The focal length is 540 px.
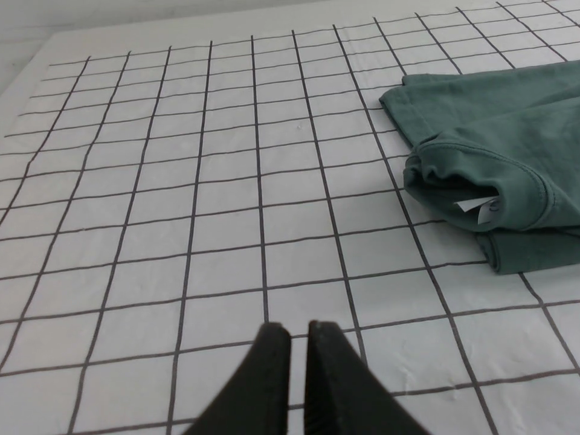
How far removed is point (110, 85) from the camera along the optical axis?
0.56 m

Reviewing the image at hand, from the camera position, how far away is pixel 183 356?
0.28 meters

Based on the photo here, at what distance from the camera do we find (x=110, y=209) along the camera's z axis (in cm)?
39.0

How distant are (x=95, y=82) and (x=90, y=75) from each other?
0.86 inches

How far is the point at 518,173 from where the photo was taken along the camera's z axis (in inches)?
10.93

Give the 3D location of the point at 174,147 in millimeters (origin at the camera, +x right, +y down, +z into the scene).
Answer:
(-96, -58, 451)

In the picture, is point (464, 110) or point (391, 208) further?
point (464, 110)

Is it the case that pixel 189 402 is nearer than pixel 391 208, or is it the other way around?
pixel 189 402

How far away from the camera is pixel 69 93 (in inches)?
21.98

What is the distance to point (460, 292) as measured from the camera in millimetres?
293

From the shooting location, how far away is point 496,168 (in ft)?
0.94

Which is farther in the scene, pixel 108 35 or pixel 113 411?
pixel 108 35

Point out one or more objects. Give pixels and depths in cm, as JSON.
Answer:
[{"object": "white label", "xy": [475, 203], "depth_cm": 28.3}]

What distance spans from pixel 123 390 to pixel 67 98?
37.4cm

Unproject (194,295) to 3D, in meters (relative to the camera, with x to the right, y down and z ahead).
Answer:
(-0.055, 0.045, 0.313)

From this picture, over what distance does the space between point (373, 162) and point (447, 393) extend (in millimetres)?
197

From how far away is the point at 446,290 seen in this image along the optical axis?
0.969 ft

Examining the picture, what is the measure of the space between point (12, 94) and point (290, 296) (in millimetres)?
430
